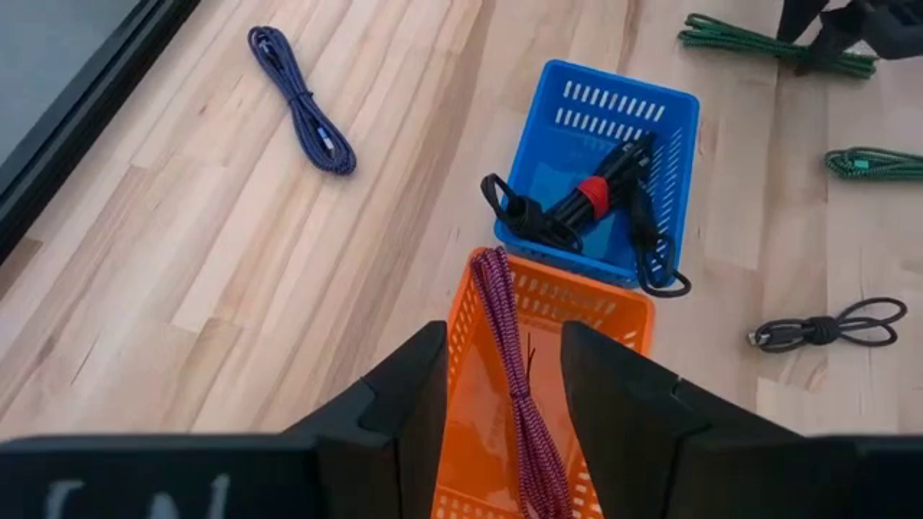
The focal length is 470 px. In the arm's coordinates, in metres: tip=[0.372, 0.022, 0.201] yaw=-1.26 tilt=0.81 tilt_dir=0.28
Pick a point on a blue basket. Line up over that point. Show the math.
Blue basket: pixel (619, 88)
Spot straight below the gripper: (470, 440)
Offset right in the image ~ 0.108 m
Offset up in the image ~ 0.237 m
Image right, in the arm's axes = (cos(yaw), sin(yaw)) = (cos(-1.26), sin(-1.26)) = (0.306, -0.952)
Image up, in the arm's axes = (-sin(yaw), cos(yaw)) = (0.952, 0.306)
Move = offset right * image right + offset up * image up = 0.108 * (0.306, -0.952) + 0.237 * (0.952, 0.306) = (0.259, -0.030) m
New position = tip + move = (0.372, 0.022) + (0.259, -0.030) = (0.631, -0.008) m
Length of the move = sqrt(0.259**2 + (-0.030)**2) = 0.261 m
Lined up before the move (within 0.02 m)? 0.261 >= 0.02, so no
